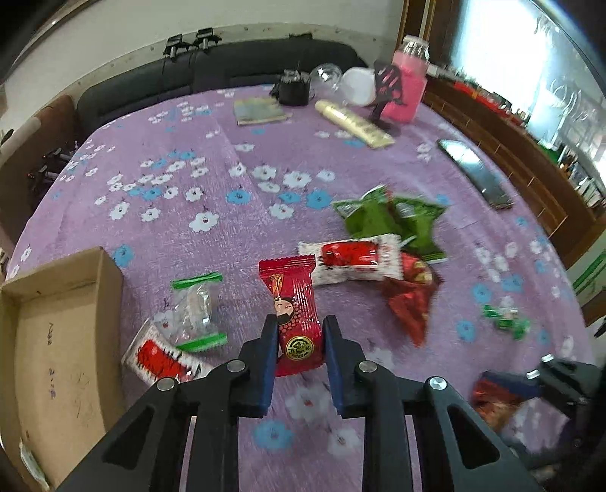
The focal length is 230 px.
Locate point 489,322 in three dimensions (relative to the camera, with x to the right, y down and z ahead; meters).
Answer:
(0.173, 0.056, 0.153)

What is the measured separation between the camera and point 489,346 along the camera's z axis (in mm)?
141

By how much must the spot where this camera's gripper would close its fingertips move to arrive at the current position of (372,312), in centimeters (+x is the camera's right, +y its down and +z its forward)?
(5.2, 0.2, 2.6)

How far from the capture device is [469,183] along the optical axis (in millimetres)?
261

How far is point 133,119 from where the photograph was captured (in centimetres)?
34.5

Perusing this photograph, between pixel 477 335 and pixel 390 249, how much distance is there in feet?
0.365

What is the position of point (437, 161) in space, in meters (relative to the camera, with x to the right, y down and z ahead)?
(0.208, -0.150, 0.284)

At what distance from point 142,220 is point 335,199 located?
0.191 metres

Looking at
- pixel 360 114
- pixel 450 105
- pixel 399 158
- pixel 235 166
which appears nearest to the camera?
pixel 235 166

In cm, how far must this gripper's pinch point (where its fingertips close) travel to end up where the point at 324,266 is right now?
4.8

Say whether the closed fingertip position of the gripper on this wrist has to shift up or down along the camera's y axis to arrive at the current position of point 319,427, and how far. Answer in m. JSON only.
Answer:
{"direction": "down", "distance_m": 0.064}

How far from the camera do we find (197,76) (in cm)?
84.4

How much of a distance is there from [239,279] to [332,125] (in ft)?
0.942

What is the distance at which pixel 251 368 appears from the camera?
8.1 cm

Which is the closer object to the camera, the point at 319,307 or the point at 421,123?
the point at 319,307

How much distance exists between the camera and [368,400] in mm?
65

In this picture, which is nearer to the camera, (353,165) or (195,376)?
(195,376)

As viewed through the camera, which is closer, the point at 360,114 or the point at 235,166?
the point at 235,166

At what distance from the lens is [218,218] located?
0.193 meters

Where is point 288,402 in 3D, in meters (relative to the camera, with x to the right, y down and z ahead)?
(-0.006, 0.085, 0.121)

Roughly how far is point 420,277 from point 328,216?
0.320 ft

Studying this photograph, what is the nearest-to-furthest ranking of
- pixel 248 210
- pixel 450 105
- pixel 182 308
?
pixel 182 308 < pixel 248 210 < pixel 450 105

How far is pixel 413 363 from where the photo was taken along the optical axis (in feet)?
0.447

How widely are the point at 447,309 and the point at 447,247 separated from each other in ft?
0.226

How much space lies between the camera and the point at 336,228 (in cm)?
19.7

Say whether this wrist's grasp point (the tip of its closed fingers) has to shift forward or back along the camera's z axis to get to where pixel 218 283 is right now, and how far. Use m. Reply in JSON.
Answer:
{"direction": "forward", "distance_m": 0.030}

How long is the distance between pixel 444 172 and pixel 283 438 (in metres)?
0.356
